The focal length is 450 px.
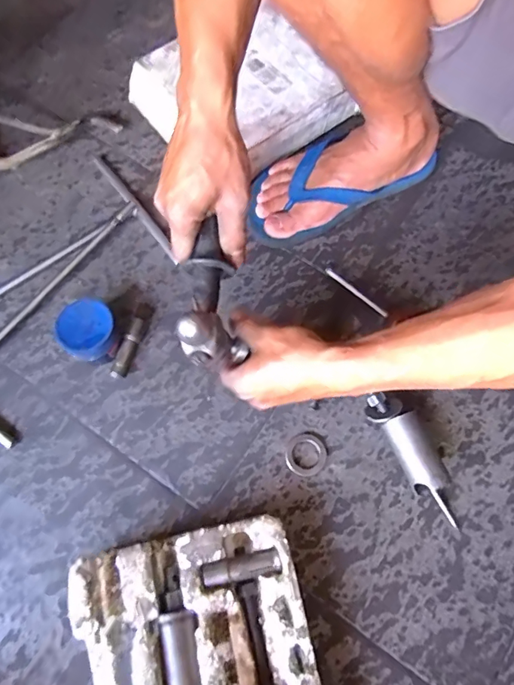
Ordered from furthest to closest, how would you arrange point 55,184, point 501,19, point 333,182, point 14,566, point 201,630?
point 55,184 > point 333,182 > point 14,566 > point 201,630 > point 501,19

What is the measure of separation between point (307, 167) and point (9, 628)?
565 mm

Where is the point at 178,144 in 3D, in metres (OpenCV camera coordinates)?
(-0.064, -0.162, 0.372)

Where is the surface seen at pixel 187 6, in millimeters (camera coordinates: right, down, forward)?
(-54, -262, 353)

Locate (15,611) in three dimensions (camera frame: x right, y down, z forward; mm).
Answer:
(-225, 250, 422)

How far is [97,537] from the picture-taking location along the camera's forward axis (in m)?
0.447

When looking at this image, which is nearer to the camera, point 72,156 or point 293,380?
point 293,380

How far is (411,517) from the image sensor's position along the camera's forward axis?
1.490 feet

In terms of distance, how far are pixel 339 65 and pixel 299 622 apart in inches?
18.36

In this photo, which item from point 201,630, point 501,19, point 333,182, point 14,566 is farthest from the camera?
point 333,182

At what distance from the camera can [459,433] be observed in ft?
1.594

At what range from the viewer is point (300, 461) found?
1.548ft

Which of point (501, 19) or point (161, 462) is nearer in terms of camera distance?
point (501, 19)

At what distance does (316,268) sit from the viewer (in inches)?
21.59

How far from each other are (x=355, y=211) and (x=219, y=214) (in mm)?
241

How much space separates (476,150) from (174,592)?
25.40 inches

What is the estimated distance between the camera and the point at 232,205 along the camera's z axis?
38.0 centimetres

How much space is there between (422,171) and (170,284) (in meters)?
0.352

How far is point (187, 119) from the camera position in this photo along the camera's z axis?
14.43 inches

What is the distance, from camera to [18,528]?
44.8 cm

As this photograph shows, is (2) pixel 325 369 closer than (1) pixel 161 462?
Yes

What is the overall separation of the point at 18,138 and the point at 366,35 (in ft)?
1.619

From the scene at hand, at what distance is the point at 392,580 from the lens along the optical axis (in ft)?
1.430
